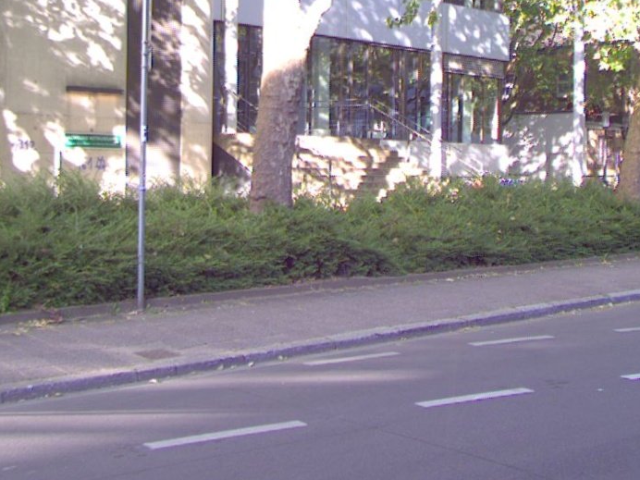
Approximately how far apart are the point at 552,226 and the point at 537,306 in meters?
4.27

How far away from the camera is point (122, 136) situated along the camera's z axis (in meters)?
18.2

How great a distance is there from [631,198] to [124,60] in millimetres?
9997

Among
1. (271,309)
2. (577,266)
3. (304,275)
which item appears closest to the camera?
(271,309)

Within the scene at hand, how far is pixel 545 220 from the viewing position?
15.0 metres

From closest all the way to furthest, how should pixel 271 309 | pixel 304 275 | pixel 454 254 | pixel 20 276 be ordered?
pixel 20 276
pixel 271 309
pixel 304 275
pixel 454 254

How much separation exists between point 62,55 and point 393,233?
26.2 feet

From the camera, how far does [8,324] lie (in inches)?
326

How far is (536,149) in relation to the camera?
44718 mm

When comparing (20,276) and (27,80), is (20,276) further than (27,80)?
No

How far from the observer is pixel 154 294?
9580 millimetres

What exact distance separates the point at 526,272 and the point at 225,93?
9.86m

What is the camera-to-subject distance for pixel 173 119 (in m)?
19.0

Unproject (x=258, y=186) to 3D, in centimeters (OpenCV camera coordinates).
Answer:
(-77, -65, 1145)

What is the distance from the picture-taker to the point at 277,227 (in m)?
11.0

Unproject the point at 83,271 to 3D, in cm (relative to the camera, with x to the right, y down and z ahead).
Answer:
(-236, 31, 911)

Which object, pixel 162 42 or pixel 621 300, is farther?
pixel 162 42

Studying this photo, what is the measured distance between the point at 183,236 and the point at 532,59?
37593 millimetres

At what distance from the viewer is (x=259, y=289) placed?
10440mm

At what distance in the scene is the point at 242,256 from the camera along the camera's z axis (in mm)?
10452

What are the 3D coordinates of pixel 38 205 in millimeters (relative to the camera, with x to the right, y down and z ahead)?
(-2796, -326, 8954)

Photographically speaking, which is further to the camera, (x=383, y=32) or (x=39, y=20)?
(x=383, y=32)

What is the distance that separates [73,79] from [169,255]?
8721 millimetres
